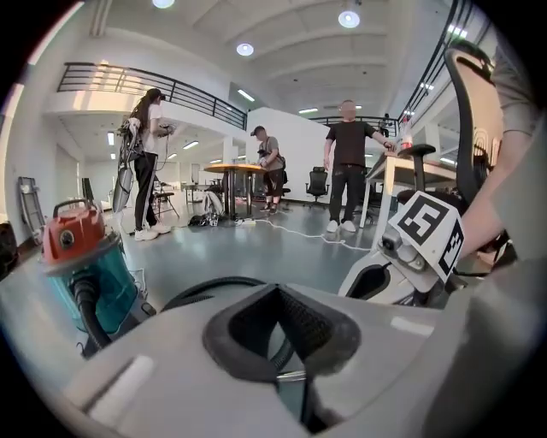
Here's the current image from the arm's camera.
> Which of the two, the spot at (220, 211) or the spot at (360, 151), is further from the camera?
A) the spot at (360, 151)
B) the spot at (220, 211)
B) the spot at (220, 211)
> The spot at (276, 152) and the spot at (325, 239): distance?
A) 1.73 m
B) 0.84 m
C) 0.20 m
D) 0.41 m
A) 1.73 m
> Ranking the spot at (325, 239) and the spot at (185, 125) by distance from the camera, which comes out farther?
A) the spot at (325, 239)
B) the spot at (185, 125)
B) the spot at (185, 125)
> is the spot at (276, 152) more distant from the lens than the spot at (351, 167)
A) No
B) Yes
B) Yes
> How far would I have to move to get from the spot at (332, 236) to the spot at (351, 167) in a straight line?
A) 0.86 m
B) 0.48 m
A) 0.86 m
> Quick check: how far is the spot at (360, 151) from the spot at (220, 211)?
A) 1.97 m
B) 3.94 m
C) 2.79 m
A) 1.97 m
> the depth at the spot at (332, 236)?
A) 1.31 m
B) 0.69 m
A) 1.31 m
